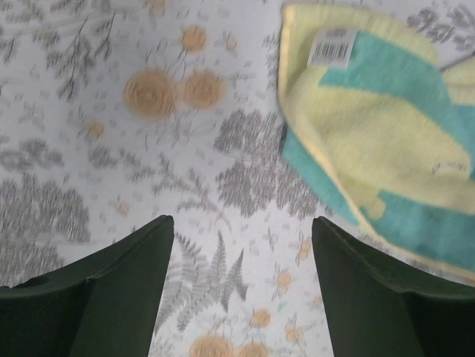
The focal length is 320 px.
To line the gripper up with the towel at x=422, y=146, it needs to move 16.2 cm right.
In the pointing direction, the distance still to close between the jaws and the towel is 13.1 cm.
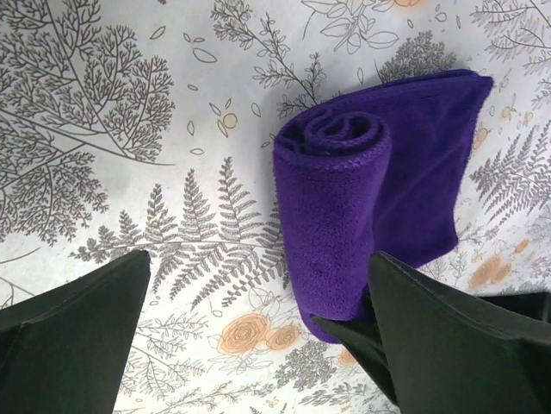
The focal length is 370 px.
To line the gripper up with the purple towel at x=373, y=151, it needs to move 5.0 cm right.
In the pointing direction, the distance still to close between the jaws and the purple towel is 4.2 cm.
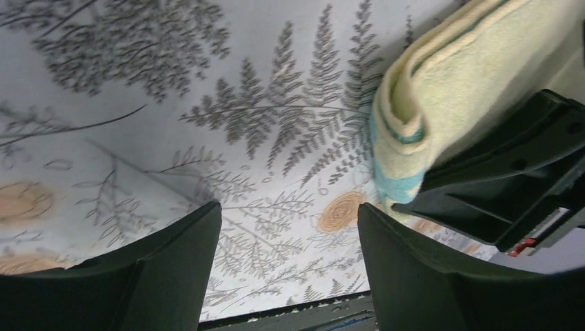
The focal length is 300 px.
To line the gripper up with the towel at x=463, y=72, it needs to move 9.4 cm right.
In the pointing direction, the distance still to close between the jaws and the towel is 6.0 cm.
